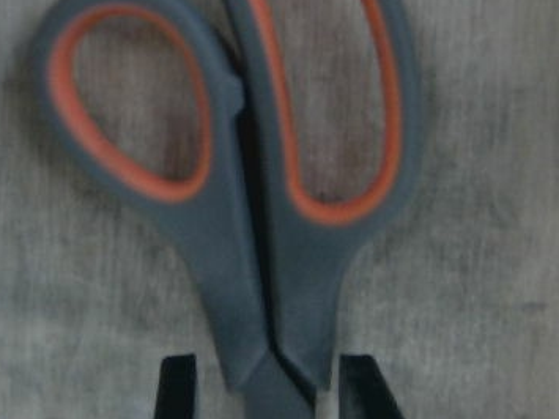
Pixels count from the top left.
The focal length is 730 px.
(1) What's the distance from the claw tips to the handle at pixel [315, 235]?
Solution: 3.8 cm
